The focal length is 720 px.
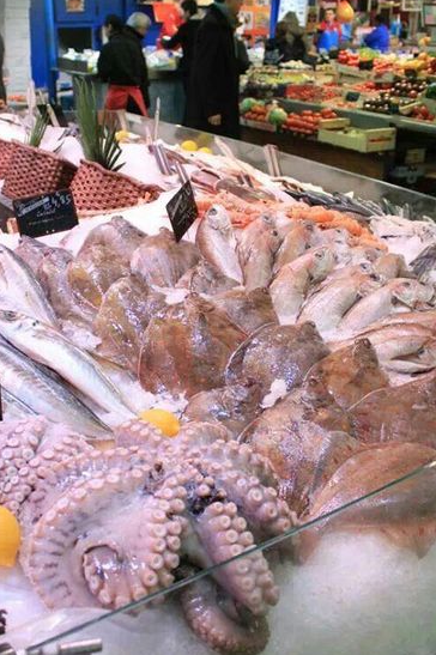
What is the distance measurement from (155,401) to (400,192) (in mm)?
2758

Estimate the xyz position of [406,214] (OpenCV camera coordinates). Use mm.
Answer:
(1085, -648, 4158)

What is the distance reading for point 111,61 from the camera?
9.82 meters

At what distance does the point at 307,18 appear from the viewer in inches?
712

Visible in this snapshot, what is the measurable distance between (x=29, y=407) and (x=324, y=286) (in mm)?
1265

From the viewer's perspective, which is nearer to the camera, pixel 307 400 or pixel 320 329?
pixel 307 400

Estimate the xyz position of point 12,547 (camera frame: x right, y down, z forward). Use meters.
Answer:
(-0.40, 0.43, 1.39)

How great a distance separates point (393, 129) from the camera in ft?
29.2

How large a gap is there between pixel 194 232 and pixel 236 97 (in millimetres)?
5165

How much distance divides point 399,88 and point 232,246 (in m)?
8.32

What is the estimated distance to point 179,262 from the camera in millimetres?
2872

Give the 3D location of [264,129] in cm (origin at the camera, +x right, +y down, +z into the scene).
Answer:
(68, -293, 1068)

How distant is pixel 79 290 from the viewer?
2.67 m

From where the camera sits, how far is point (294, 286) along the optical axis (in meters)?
2.75

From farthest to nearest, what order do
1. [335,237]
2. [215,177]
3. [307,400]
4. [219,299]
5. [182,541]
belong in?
1. [215,177]
2. [335,237]
3. [219,299]
4. [307,400]
5. [182,541]

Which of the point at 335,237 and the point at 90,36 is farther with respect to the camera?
the point at 90,36

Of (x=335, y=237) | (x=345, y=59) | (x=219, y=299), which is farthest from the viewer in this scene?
(x=345, y=59)

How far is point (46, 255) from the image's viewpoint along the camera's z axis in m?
2.88

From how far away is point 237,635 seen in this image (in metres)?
1.26

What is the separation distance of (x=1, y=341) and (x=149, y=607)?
48.3 inches

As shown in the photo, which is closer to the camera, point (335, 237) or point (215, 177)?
point (335, 237)

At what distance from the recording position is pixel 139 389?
2.15m

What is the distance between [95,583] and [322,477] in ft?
2.10
